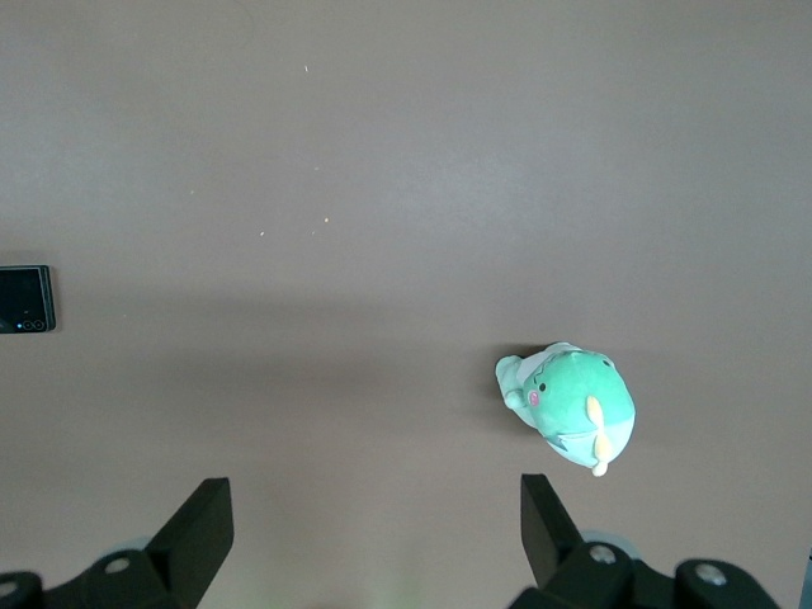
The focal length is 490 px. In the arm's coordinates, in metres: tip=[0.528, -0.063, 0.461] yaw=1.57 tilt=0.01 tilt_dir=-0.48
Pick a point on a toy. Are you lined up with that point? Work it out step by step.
Toy: at (567, 392)
Going straight down, the gripper lands at: (399, 307)
Error right in the picture ≈ 0.161 m
Error up in the picture ≈ -0.061 m
Picture right, in the arm's axes = (cos(yaw), sin(yaw)) = (cos(1.57), sin(1.57)) = (0.001, 1.000)
Picture up, in the arm's axes = (-sin(yaw), cos(yaw)) = (-1.000, 0.001)
Move = error right × picture right + error up × picture up = 0.161 × (0.001, 1.000) + (-0.061) × (-1.000, 0.001) = (0.061, 0.161) m
New position = tip + move = (0.528, -0.063) + (0.061, 0.161) = (0.589, 0.098) m
Length of the move = √(0.061² + 0.161²) = 0.172 m
Lined up (within 0.02 m)? 0.172 ≥ 0.02, so no
